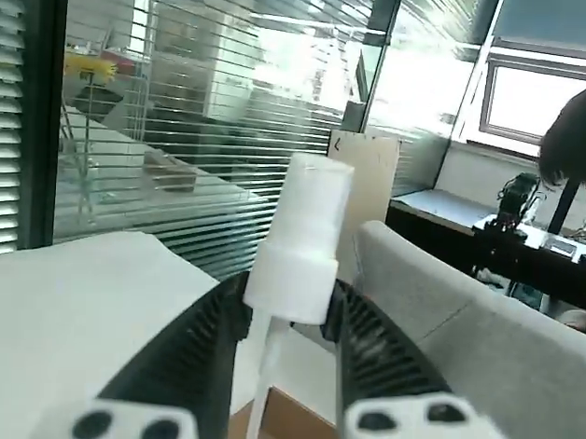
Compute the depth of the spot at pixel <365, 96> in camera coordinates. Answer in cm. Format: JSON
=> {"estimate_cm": 151.2}
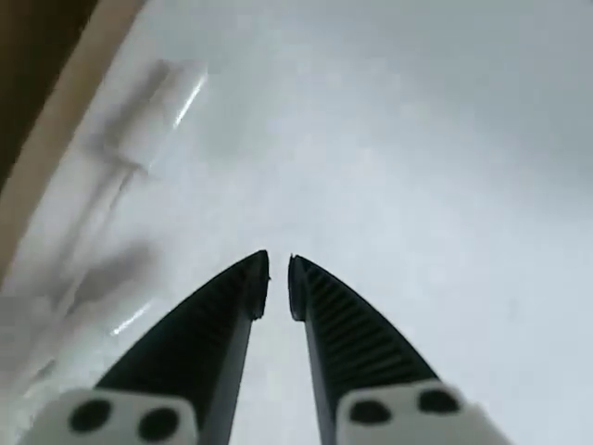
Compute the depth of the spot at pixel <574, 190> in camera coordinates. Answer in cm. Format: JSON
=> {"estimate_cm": 24.8}
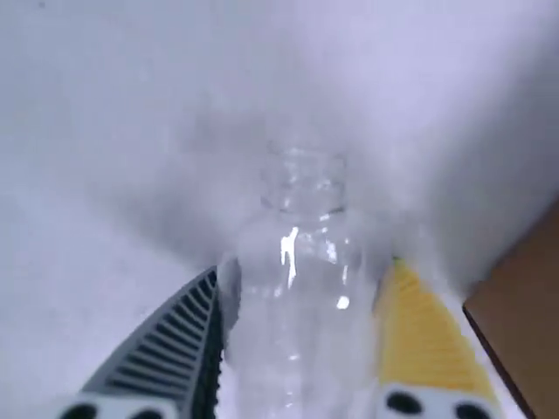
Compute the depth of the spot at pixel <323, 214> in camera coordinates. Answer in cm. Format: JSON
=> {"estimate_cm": 11.7}
